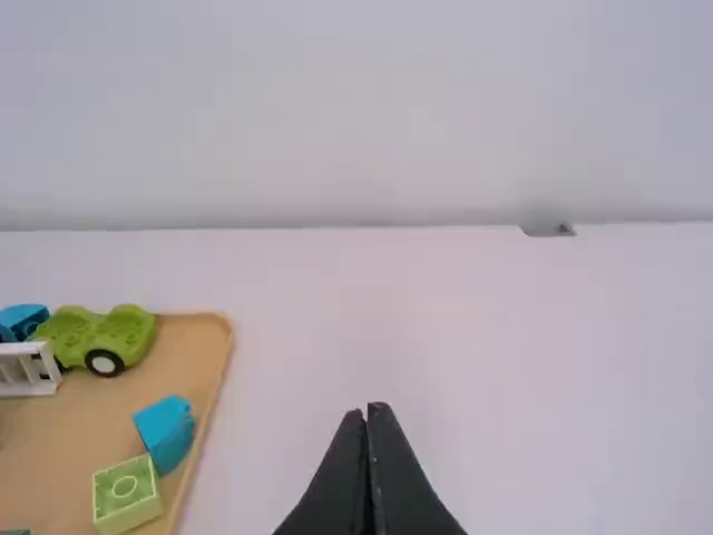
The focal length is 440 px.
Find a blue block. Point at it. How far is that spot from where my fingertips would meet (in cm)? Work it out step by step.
Where the fingertips would meet: at (368, 429), depth: about 9.5 cm
Blue block: at (164, 424), depth: about 27.4 cm
Forward = object depth - fingertip depth = 27.4 - 9.5 = 17.9 cm
Right of the fingertips: about -12.9 cm
Down from the fingertips: about 6.2 cm
Distance = sqrt(forward^2 + right^2 + down^2) = sqrt(17.9^2 + (-12.9)^2 + 6.2^2) = 22.9 cm
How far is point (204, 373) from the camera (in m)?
0.35
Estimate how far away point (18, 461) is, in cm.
28.6
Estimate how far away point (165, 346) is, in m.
0.38
